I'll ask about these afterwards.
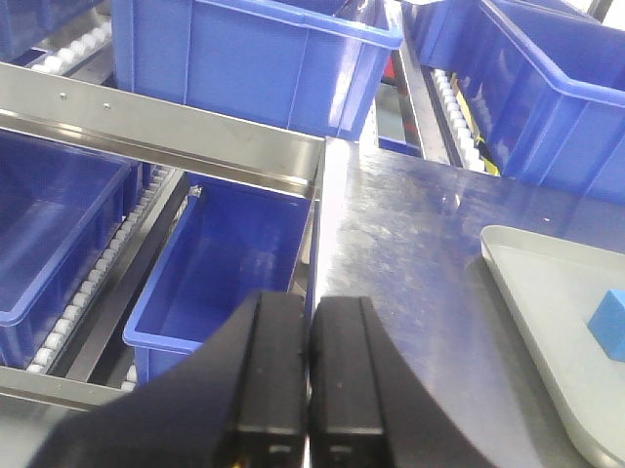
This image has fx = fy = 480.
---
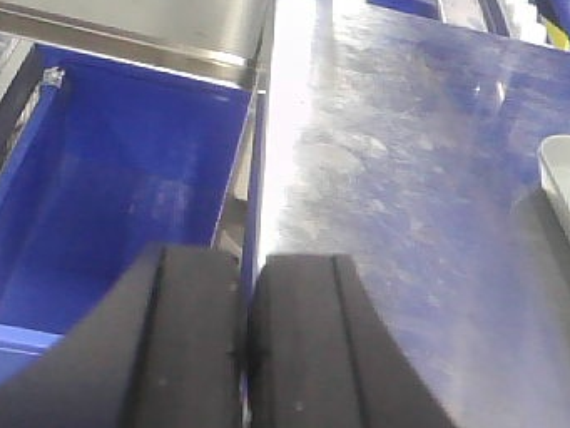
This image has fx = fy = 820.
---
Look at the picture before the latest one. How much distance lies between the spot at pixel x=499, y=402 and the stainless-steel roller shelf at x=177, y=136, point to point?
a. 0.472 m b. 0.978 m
a
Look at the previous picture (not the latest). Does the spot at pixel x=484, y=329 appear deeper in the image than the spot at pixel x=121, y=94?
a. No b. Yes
a
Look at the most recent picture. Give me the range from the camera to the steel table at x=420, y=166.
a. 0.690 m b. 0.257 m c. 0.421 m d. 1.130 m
c
